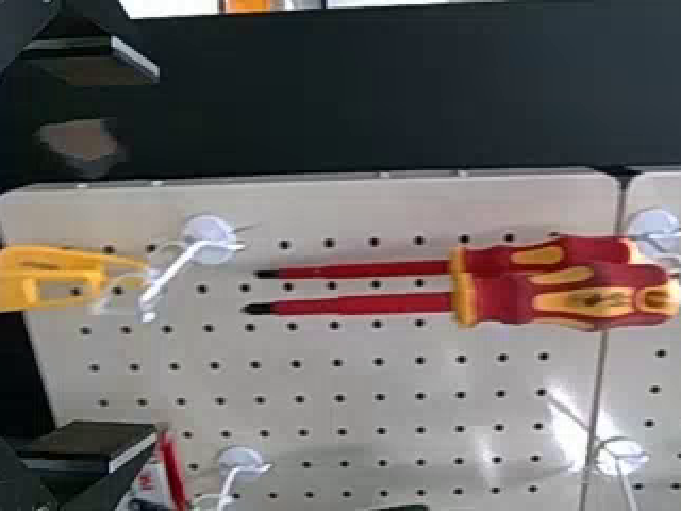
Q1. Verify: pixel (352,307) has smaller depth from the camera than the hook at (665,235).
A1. Yes.

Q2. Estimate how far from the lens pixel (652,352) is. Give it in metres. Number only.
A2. 0.303

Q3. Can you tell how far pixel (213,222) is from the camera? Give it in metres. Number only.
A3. 0.301

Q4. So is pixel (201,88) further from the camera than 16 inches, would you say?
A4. No.

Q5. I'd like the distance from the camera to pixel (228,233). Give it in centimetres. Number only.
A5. 30.2

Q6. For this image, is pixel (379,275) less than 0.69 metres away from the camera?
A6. Yes.

